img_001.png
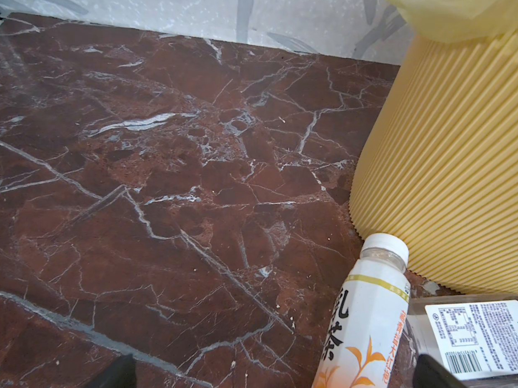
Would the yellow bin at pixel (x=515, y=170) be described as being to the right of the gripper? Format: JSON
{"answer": true}
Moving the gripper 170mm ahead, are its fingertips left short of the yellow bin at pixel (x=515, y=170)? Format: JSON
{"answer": false}
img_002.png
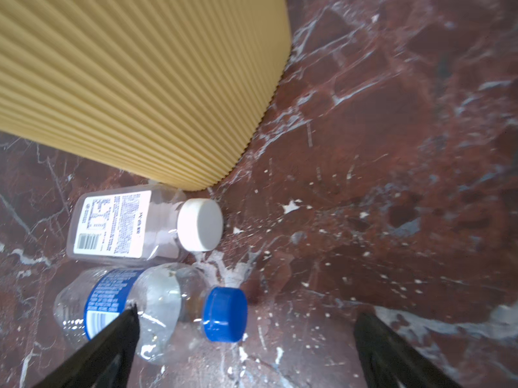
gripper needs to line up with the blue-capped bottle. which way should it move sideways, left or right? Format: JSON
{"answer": "left"}
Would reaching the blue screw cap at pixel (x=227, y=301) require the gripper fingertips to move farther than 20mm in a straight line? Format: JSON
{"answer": true}
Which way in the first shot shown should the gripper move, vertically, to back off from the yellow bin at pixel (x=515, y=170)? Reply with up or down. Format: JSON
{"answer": "down"}
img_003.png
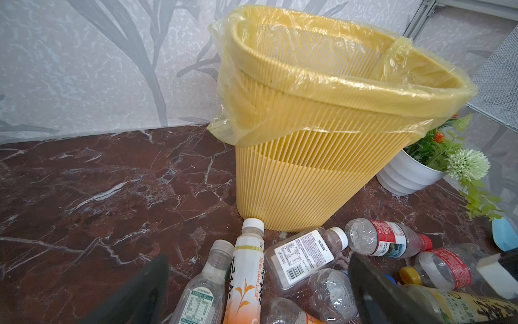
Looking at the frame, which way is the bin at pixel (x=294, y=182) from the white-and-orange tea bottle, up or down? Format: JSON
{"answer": "up"}
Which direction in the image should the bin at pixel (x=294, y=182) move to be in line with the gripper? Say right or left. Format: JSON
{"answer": "left"}
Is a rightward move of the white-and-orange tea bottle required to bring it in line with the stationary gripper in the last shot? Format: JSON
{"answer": true}
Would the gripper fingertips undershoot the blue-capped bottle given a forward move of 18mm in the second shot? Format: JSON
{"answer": true}
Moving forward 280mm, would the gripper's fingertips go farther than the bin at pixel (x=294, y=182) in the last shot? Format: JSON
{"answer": true}
